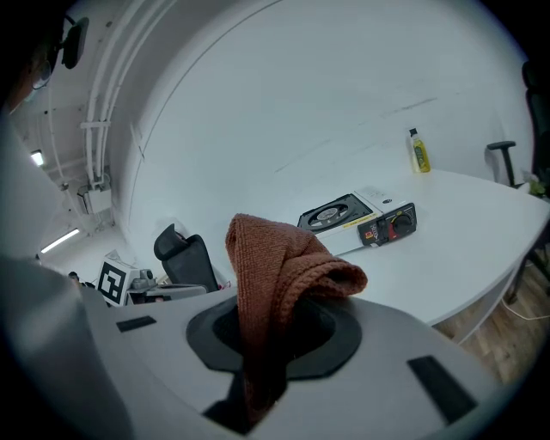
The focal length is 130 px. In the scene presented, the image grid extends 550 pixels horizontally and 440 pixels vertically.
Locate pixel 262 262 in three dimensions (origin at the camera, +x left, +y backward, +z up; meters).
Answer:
(0.008, -0.072, -0.025)

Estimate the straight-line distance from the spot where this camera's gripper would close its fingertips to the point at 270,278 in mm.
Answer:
42

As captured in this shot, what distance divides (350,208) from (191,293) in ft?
1.39

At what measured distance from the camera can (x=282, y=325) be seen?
0.07 meters

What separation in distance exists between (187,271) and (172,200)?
793mm

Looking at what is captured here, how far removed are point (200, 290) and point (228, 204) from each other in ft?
2.41

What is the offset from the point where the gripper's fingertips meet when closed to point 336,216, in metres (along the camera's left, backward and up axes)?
(-0.176, -0.235, 0.059)

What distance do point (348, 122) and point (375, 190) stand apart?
38.5 cm

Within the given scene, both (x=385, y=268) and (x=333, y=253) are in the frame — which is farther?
(x=333, y=253)

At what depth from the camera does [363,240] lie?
0.841 ft

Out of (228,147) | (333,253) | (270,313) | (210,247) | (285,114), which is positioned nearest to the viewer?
(270,313)

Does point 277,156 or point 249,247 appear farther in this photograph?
point 277,156

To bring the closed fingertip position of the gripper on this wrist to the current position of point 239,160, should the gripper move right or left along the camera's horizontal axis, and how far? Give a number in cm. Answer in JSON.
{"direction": "left", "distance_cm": 20.9}

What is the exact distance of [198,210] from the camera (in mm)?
991

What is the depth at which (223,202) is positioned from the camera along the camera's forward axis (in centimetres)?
86.9

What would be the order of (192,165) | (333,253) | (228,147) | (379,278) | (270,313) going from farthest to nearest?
(192,165) → (228,147) → (333,253) → (379,278) → (270,313)

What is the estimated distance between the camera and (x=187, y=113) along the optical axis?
0.69 metres

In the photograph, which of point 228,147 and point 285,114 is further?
point 228,147

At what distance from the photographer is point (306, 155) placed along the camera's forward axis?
0.60 metres

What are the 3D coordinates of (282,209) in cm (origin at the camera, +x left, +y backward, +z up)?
(-3.8, -74.7, 5.7)

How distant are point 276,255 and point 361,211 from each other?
30.1 cm

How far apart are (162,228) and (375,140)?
1.71m

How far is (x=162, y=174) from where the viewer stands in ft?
3.30

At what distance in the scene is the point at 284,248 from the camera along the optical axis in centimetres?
8.2

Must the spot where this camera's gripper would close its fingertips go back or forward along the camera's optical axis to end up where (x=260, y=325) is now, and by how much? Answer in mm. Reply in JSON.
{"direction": "back", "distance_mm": 46}

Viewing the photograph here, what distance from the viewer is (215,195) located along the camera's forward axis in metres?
0.87

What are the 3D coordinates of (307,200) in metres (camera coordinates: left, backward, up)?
(-0.169, -0.681, 0.099)
